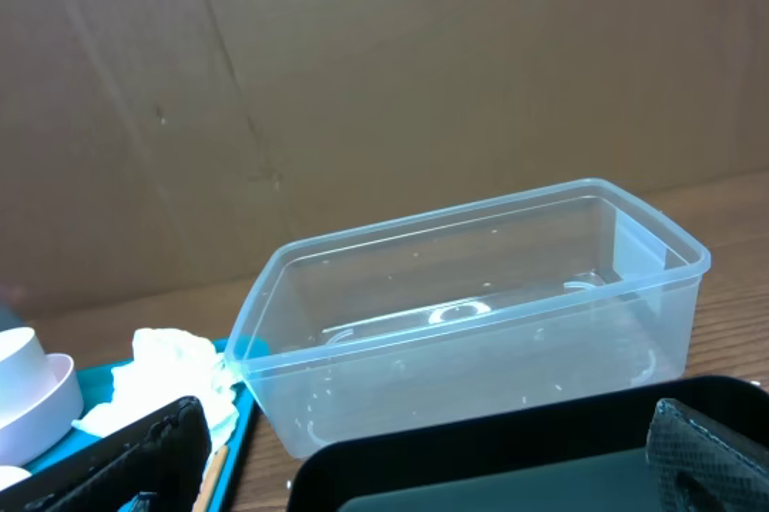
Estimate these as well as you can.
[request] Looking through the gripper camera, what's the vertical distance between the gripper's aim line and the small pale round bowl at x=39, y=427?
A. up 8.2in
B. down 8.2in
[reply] B. down 8.2in
